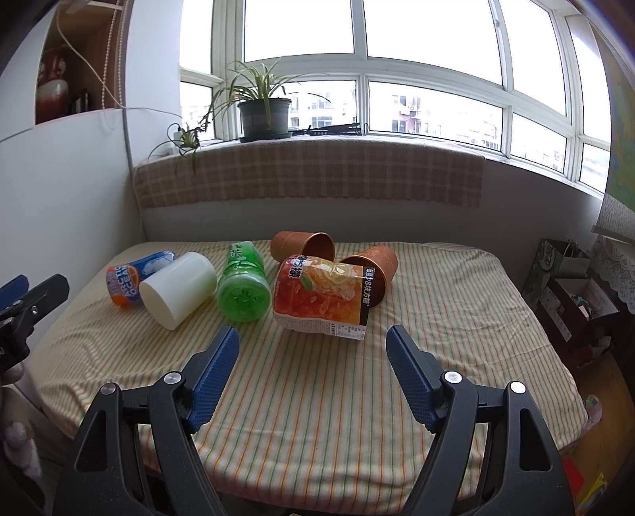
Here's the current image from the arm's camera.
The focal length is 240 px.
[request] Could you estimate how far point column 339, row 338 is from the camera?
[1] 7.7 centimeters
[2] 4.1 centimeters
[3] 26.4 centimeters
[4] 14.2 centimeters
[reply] [3]
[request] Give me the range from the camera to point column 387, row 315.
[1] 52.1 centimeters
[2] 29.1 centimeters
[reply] [2]
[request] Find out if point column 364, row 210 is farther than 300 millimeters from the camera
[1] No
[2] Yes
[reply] [2]
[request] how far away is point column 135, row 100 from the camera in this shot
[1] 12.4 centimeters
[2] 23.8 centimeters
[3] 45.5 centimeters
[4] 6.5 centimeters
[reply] [3]
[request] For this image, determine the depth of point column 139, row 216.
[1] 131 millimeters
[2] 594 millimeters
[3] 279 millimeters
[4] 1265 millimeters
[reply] [2]
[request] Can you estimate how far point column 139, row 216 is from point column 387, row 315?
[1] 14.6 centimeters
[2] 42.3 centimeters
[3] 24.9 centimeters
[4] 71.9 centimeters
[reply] [4]
